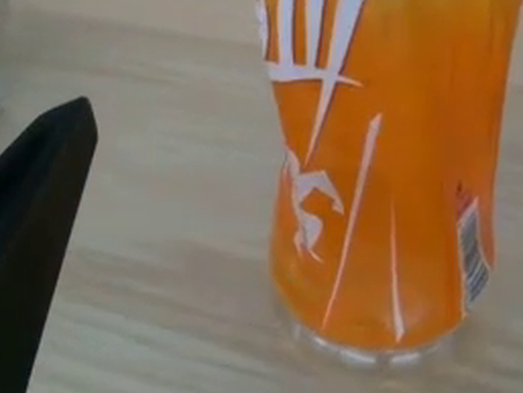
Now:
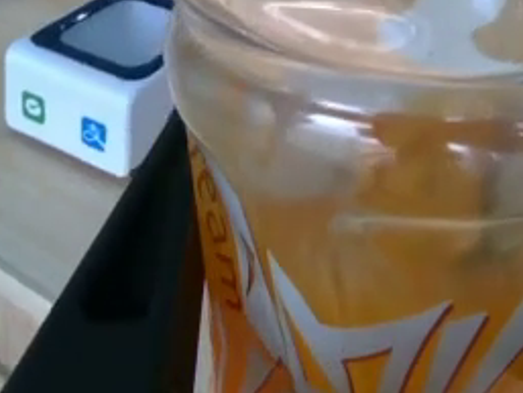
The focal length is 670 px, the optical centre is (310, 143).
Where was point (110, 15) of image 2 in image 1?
out of view
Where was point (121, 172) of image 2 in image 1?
out of view
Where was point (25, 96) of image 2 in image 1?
out of view
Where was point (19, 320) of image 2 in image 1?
out of view
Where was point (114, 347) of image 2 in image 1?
on the gripper
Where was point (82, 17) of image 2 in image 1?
out of view
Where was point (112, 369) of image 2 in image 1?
on the gripper
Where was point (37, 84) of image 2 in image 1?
out of view
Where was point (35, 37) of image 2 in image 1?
out of view
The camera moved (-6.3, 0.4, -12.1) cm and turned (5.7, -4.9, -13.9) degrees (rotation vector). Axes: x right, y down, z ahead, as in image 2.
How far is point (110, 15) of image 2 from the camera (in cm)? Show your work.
In image 1: out of view, so can't triangulate
Estimated depth: about 42.2 cm
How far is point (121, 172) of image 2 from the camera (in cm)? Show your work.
In image 1: out of view, so can't triangulate
Estimated depth: about 37.6 cm
